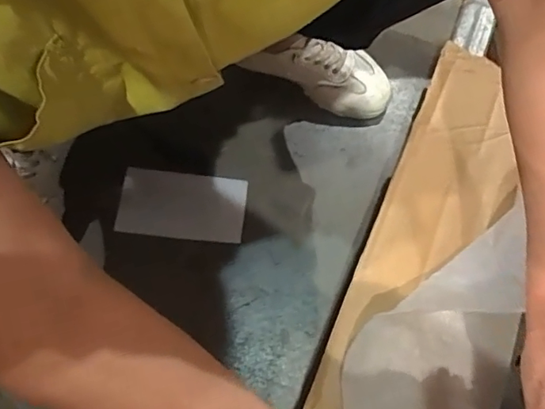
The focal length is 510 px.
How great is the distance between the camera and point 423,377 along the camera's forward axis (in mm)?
416

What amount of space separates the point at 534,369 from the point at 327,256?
327mm

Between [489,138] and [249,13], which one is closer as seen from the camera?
[249,13]

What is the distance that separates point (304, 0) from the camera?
263 mm

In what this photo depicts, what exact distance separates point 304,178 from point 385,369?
0.27 m

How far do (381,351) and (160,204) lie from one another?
317 millimetres

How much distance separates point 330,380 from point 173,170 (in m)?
0.32

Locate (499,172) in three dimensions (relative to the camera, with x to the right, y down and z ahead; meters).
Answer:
(0.218, -0.031, 0.486)

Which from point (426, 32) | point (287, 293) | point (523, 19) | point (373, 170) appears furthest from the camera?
point (426, 32)

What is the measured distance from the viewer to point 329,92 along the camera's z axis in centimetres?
63.1

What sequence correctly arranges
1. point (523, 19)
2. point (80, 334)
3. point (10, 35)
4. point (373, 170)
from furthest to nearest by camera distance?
point (373, 170) > point (523, 19) > point (80, 334) > point (10, 35)

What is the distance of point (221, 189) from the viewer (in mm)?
605

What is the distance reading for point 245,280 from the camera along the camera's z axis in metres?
0.57

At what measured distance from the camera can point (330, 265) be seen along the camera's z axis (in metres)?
0.58

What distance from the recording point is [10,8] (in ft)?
0.64

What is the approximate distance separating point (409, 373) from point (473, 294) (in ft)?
0.28

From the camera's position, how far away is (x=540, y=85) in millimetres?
262

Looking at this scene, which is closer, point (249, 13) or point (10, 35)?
point (10, 35)

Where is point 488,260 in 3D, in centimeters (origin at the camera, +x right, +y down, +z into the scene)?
(17.2, 4.5, 40.4)

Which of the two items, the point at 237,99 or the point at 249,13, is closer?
the point at 249,13

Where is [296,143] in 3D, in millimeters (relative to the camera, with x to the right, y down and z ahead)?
(31, -77, 644)

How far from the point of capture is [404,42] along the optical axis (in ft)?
2.27

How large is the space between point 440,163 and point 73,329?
36.5 cm
